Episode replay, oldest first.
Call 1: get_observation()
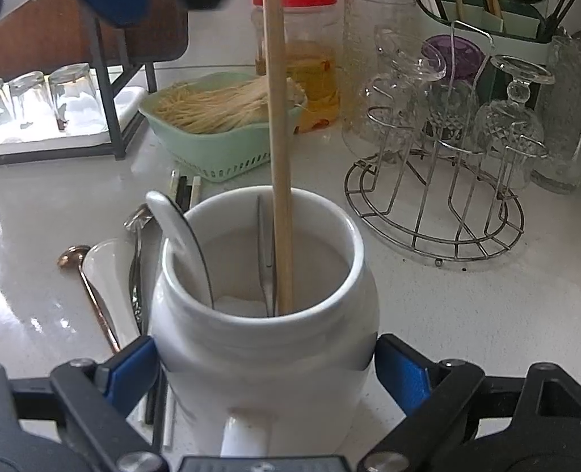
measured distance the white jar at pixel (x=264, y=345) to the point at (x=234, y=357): 0.4 in
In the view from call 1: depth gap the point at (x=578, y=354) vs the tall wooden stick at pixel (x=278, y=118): 3.5 in
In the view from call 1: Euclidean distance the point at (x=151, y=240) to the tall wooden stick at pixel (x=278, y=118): 8.1 in
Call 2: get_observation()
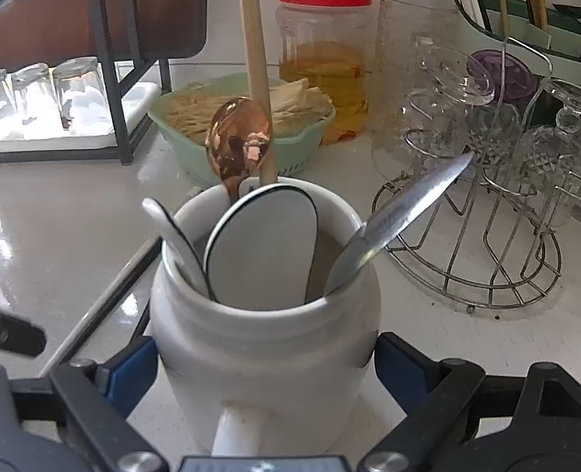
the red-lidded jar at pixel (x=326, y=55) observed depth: 15.2 in
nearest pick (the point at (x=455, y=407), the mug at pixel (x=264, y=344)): The point at (x=455, y=407)
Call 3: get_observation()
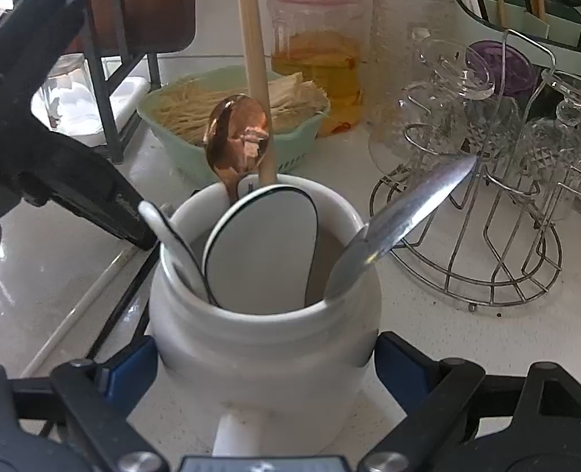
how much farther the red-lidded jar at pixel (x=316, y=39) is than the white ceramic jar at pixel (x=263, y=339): 10.5 in
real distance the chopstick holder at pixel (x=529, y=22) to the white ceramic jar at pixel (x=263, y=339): 16.4 in
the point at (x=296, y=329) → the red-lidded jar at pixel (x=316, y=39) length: 13.4 in
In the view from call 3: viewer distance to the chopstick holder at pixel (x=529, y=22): 13.1 in
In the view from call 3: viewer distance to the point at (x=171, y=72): 19.5 in
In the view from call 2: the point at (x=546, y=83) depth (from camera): 10.5 in
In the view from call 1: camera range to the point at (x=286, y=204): 5.6 in
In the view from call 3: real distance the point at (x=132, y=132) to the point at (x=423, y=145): 11.4 in
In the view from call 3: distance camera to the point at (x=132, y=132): 16.1 in
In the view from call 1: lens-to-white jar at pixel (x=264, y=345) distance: 4.1 in
